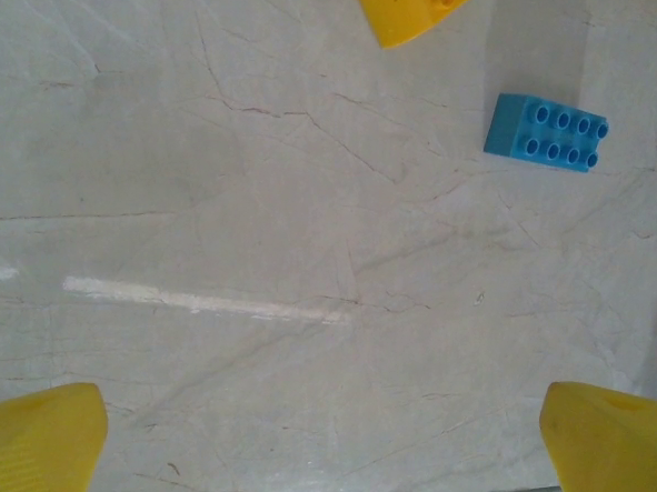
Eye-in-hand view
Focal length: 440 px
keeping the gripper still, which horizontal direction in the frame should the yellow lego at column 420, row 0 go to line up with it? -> left
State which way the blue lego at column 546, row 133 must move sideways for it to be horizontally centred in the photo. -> left
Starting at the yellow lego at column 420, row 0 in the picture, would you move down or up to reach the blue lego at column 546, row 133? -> down
